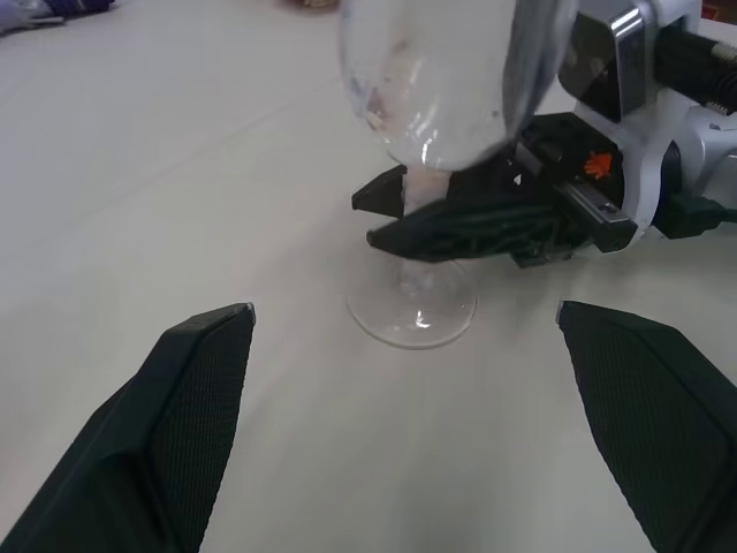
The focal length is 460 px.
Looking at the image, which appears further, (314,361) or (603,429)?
(314,361)

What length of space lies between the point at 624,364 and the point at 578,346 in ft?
0.057

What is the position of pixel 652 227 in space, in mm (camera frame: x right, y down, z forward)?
(125, -23, 200)

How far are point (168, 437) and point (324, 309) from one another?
0.531 feet

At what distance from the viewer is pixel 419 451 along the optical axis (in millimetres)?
179

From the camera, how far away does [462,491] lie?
0.552ft

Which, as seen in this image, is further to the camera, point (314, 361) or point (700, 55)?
point (314, 361)

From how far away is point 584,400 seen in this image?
0.092 metres

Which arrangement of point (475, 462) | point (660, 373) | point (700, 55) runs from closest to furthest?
point (660, 373) → point (700, 55) → point (475, 462)

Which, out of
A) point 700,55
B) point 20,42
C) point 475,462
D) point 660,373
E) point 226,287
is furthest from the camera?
point 20,42

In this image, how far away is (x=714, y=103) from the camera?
13.5 centimetres

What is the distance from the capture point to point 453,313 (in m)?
0.226

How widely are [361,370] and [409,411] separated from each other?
2.8 centimetres

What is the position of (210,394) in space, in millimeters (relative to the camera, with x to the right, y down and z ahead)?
(-27, 20, 76)

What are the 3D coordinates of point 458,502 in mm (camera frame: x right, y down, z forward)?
(32, 82, 165)

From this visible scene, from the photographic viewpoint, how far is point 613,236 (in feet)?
0.530

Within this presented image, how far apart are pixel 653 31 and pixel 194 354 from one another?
0.540 feet

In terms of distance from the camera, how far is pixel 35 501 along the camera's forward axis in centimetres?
5.4

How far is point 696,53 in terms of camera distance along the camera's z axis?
0.136m

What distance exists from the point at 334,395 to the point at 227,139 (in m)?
0.213

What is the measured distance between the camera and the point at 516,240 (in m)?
0.174

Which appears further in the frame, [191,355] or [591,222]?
[591,222]

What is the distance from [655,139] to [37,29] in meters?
0.548
